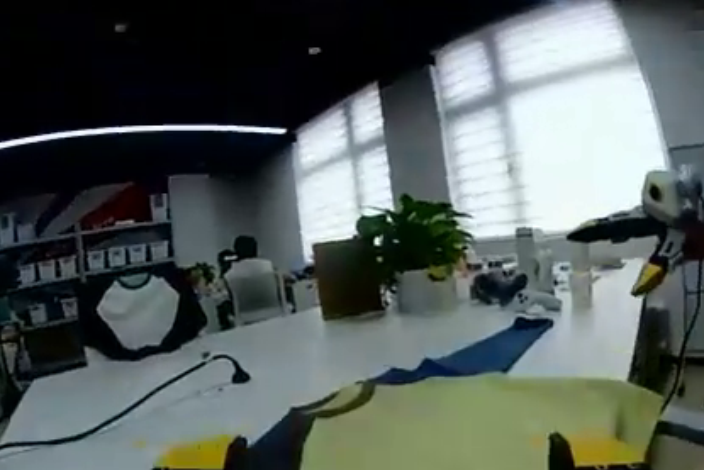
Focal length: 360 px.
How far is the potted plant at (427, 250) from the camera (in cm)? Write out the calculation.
Actual span ~ 29.9 cm
Edges: (380, 273), (465, 232)
Span in pixels = sqrt((465 - 380)**2 + (273 - 232)**2) = 94 px
Distance from the camera = focal length * actual span / span in pixels = 360 * 29.9 / 94 = 114.5 cm
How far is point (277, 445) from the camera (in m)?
0.364
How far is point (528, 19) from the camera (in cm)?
210.5
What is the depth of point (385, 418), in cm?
41.6
